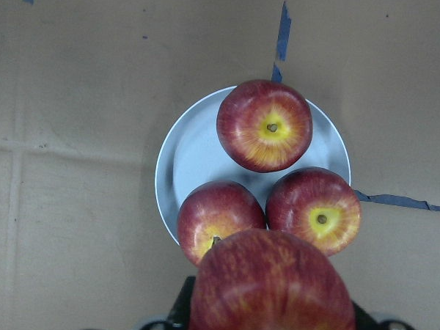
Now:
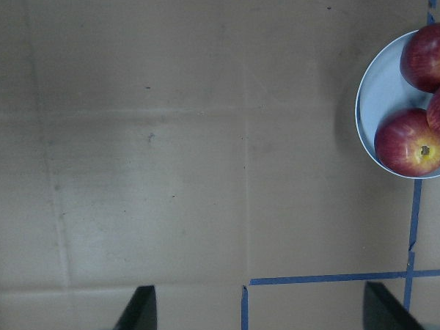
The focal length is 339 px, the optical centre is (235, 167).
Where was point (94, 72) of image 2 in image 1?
out of view
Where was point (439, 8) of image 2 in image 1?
[289, 62]
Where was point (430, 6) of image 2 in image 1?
[279, 57]
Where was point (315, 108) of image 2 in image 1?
[116, 160]
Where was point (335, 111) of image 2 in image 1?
[142, 168]
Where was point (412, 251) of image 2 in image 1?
out of view
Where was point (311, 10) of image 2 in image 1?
[120, 36]
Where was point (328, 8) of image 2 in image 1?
[144, 37]
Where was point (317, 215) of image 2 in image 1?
[108, 297]
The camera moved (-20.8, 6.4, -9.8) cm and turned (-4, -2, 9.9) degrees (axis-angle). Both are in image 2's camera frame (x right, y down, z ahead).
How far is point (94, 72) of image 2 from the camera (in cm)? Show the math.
Match in image 1: out of view, so can't triangulate
Depth by eye ~ 40.9 cm
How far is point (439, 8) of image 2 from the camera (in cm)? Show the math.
Match in image 1: (289, 62)
Lens distortion: small
Without the rotation = (289, 62) rotated by (4, 2, -9.9) degrees = (281, 26)
Disparity in x = 281 - 439 = -158 px
Pixels from centre = 281 - 235 = 46 px
Depth = (focal length * move right - pixels from centre * move ahead) / disparity = (339 * (-20.8) - 46 * (-9.8)) / (-158) = (-7051.2 - (-450.8)) / (-158) = -6600.4 / (-158) = 41.8 cm
